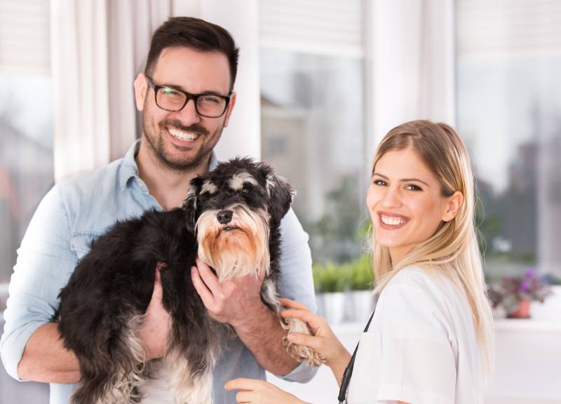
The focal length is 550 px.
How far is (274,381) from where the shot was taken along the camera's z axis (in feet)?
12.1

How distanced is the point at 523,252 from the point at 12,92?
4.15 metres

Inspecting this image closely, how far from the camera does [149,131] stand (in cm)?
213

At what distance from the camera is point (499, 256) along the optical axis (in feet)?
15.8

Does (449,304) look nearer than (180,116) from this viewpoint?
Yes

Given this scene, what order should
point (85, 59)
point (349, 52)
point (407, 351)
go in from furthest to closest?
1. point (349, 52)
2. point (85, 59)
3. point (407, 351)

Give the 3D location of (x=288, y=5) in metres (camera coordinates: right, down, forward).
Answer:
(0.06, -1.53, 4.25)

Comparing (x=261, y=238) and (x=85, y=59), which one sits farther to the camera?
(x=85, y=59)

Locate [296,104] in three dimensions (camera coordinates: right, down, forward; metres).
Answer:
(0.13, -0.82, 4.61)

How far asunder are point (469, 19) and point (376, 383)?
13.1 ft

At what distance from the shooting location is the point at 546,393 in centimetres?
390

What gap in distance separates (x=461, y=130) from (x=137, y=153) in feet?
11.4

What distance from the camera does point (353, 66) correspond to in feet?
15.6

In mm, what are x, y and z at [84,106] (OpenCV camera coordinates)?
(-960, -469, 2682)

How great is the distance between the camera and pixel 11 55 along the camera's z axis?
2.86m

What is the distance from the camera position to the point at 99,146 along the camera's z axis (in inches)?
106

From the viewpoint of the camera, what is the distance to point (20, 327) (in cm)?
193

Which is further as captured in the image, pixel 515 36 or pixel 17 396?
pixel 515 36

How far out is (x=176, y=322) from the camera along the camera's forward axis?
1908 millimetres

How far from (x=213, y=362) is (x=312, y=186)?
9.37 ft

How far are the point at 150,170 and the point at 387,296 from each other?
3.76 ft

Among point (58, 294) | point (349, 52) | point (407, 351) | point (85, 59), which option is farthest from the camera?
point (349, 52)

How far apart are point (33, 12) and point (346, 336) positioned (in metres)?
2.99
